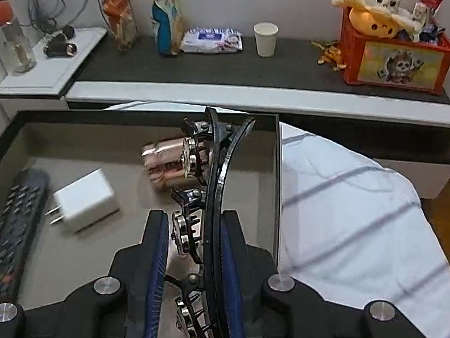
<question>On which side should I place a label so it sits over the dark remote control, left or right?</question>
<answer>left</answer>
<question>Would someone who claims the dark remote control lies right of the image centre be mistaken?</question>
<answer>yes</answer>
